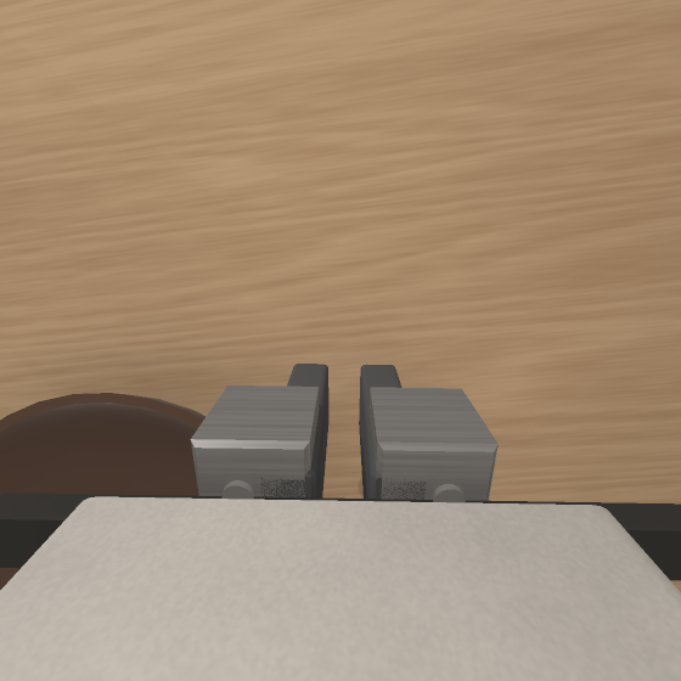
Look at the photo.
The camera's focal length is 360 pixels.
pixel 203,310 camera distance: 13.4 cm
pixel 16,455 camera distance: 12.4 cm
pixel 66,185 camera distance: 13.2 cm
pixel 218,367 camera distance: 13.7 cm
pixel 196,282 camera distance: 13.3 cm
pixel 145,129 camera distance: 12.7 cm
